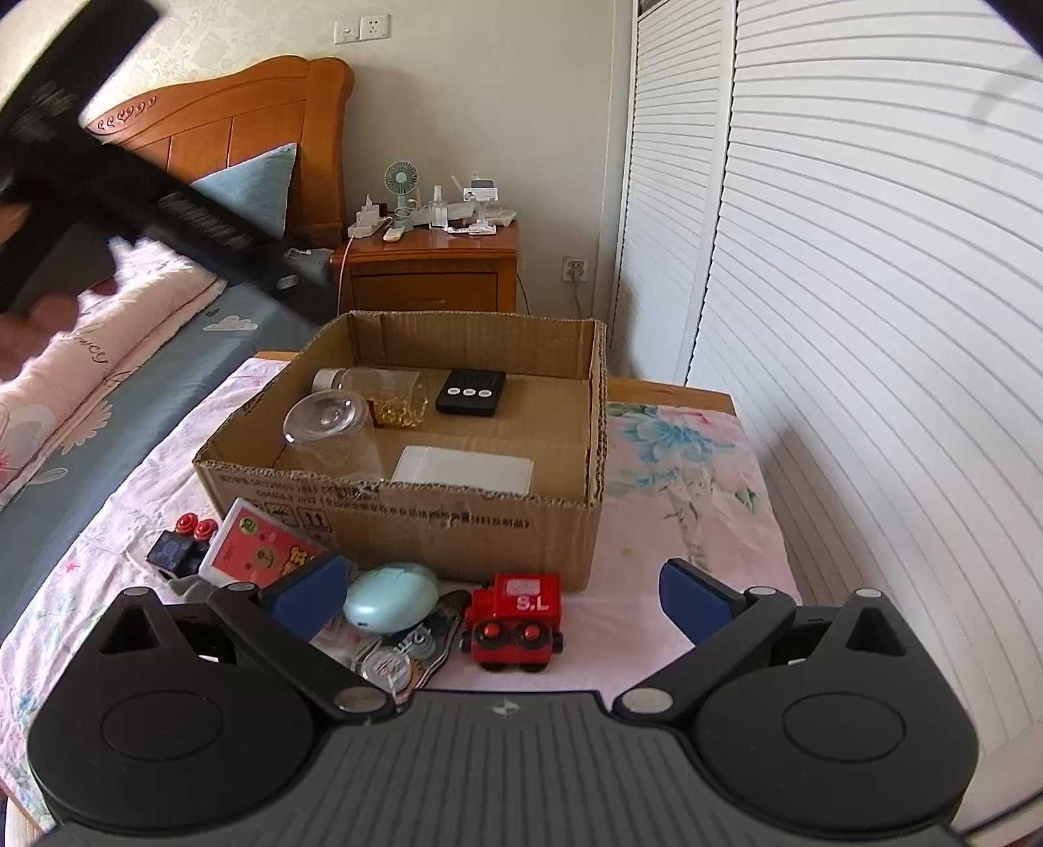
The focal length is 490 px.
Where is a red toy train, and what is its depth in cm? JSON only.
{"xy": [519, 619], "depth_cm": 24.3}
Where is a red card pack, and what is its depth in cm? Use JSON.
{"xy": [261, 548], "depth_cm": 25.3}
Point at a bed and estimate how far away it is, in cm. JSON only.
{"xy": [98, 404], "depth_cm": 61.5}
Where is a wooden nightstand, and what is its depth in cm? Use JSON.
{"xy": [431, 261], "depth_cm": 111.8}
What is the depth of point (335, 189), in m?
1.17
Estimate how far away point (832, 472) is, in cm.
41.0
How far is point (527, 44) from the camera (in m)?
1.07
